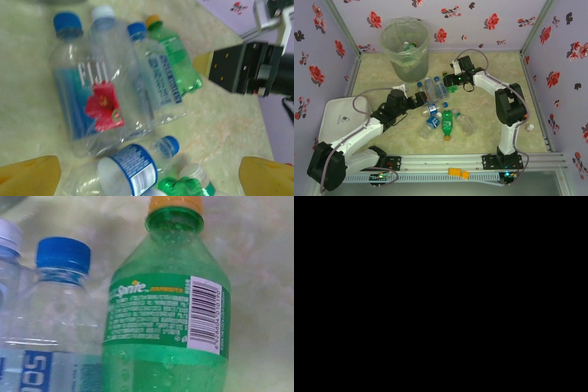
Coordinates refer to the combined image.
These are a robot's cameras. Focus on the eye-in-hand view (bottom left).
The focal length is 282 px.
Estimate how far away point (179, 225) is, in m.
0.145
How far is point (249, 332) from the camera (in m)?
0.158
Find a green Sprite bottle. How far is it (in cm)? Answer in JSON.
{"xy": [166, 363], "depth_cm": 11.2}
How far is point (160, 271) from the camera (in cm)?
12.1
